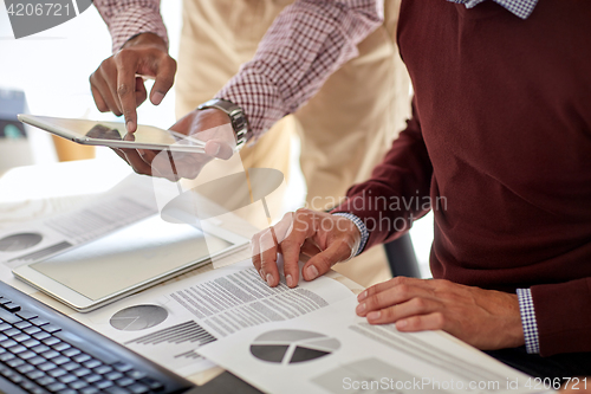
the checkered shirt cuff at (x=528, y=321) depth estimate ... 27.2 inches
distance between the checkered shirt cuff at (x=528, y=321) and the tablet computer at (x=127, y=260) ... 15.5 inches
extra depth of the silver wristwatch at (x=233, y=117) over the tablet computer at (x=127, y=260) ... 6.1 inches
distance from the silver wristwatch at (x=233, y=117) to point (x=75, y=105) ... 8.3 inches
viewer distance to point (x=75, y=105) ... 32.3 inches
